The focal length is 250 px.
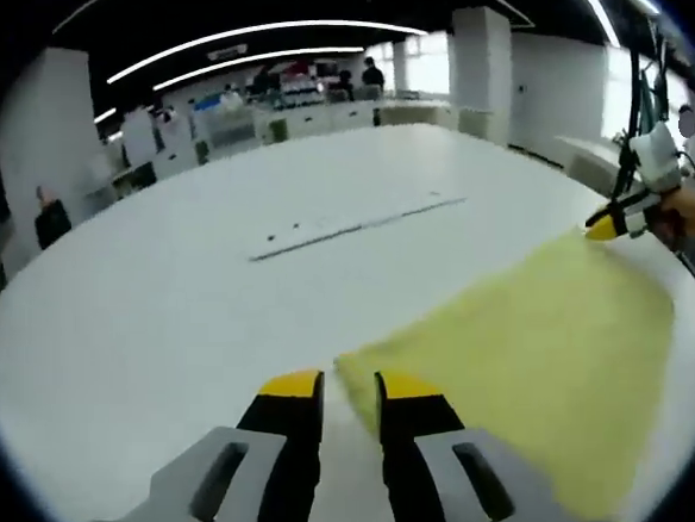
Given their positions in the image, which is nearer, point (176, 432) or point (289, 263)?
point (176, 432)

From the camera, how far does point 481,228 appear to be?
10.48 inches

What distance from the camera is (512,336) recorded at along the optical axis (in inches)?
5.83

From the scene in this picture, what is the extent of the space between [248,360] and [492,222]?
0.300 m

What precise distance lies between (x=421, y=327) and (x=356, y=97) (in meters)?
4.034

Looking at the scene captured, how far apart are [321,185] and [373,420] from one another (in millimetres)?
342

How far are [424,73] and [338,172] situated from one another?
18.490ft

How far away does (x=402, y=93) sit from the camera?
379.9 cm

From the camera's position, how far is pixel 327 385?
5.55 inches

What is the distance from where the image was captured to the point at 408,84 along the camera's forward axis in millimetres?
4620

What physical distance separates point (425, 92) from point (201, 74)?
537.8 cm

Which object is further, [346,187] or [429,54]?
[429,54]

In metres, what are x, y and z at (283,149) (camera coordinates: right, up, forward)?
(-0.172, 0.301, 0.623)

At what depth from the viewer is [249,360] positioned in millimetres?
156

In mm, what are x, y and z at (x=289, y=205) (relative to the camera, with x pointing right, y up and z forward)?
(-79, 76, 336)

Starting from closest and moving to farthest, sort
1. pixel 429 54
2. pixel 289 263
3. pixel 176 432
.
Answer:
pixel 176 432 < pixel 289 263 < pixel 429 54

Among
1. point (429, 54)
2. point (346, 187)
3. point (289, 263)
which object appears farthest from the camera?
point (429, 54)

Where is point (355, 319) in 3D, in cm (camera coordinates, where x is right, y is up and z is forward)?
(0.6, -4.3, 18.0)

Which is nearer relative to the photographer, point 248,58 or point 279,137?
point 279,137

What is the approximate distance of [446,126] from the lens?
2469 mm

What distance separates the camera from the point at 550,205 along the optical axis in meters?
0.315

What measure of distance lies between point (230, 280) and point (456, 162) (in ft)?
1.543

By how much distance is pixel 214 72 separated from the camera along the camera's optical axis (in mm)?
4301
